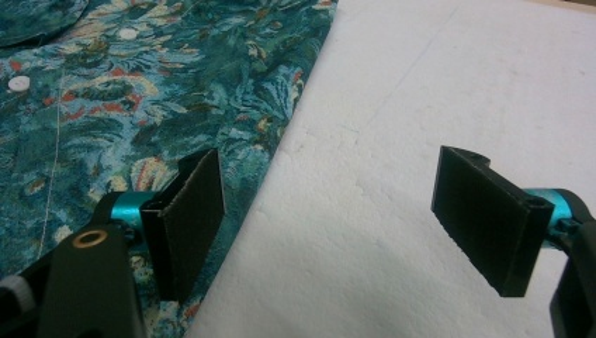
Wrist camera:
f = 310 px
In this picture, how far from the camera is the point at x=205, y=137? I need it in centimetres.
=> Around 15.9cm.
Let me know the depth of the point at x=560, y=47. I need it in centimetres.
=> Around 23.0cm.
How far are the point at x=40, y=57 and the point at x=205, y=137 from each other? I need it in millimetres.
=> It's about 168mm.
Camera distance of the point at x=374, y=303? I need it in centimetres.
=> I'd estimate 11.4cm.
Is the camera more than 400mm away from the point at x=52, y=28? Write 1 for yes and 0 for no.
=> 0
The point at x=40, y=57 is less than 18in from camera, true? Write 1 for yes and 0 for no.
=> 1
